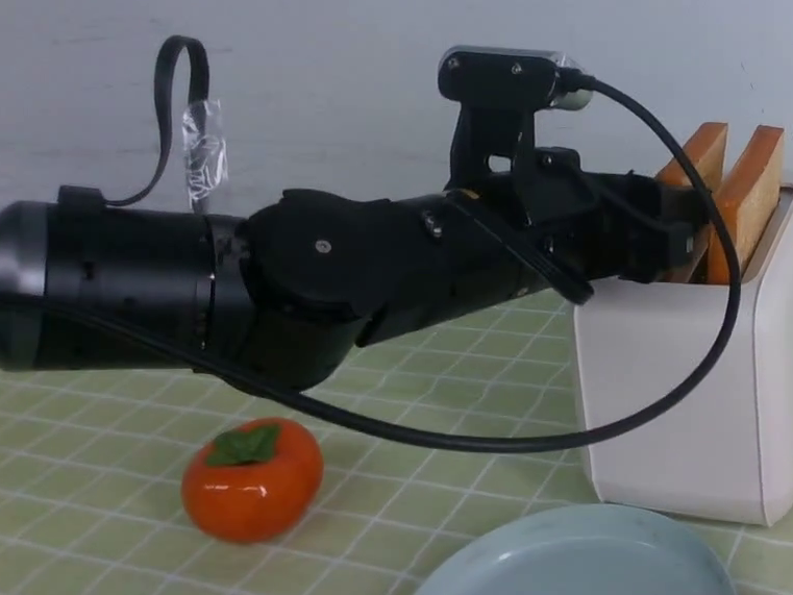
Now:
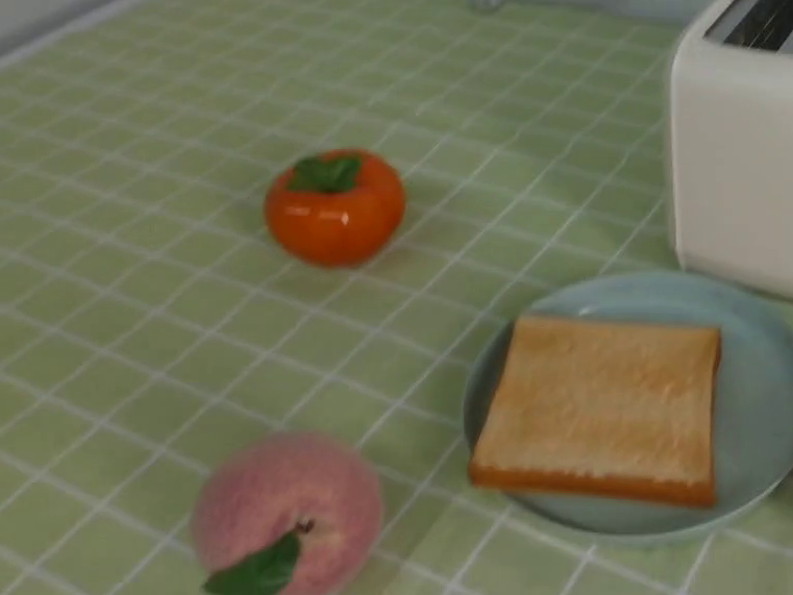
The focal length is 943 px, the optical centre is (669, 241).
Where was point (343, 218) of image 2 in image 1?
[260, 490]
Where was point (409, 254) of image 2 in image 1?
[328, 520]
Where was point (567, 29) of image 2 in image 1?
hidden
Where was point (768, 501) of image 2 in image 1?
out of view
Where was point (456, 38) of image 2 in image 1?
hidden
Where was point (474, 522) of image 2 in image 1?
out of view
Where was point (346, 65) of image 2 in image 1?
hidden
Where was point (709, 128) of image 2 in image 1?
[609, 363]
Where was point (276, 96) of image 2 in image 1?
[191, 375]
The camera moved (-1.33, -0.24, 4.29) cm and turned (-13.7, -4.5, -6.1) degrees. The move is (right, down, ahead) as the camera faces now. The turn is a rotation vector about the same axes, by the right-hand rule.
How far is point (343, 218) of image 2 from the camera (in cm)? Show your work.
Same point in image 1: (260, 490)
Lens distortion: small
Corrected for the turn = (260, 490) rotated by (13.7, 4.5, 6.1) degrees = (344, 217)
Shift in x = 344 − 343 = 1 px, too small to triangulate
Depth by eye ≈ 59.2 cm
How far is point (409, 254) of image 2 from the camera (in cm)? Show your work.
Same point in image 1: (328, 520)
Lens distortion: small
Corrected for the turn = (328, 520) rotated by (13.7, 4.5, 6.1) degrees = (406, 252)
Shift in x = 406 − 409 = -3 px, too small to triangulate
Depth by eye ≈ 63.1 cm
